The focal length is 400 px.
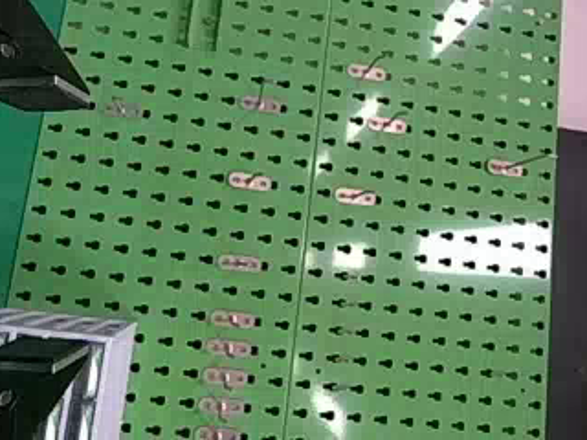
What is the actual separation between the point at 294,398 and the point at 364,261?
278 millimetres

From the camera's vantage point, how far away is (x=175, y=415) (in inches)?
26.15

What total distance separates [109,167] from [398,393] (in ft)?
2.19

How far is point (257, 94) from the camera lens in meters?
0.75

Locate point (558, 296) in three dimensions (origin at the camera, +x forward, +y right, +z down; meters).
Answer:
(0.885, 0.566, 0.164)

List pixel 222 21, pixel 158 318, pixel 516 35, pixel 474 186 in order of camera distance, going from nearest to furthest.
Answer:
1. pixel 158 318
2. pixel 222 21
3. pixel 474 186
4. pixel 516 35

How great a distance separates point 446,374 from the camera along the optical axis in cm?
75.6

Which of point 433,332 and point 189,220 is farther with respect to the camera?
point 433,332

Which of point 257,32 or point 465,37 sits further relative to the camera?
point 465,37

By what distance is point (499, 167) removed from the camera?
2.681ft

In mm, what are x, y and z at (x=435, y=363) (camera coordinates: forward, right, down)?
(755, 264, 269)

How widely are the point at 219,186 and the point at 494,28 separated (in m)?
0.66

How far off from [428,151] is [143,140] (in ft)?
1.80

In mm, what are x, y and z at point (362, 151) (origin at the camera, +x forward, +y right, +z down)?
(773, 131, -132)

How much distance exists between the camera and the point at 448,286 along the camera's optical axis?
77.9cm

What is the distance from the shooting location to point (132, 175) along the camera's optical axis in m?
0.69

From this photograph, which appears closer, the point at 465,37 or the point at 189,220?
the point at 189,220

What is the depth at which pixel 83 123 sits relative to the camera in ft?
2.26

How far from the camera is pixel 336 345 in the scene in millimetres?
726

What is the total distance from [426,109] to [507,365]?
0.52m

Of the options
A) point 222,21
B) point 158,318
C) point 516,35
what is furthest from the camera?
point 516,35

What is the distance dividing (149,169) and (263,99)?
0.819 feet

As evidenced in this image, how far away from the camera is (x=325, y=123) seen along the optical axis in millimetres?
766
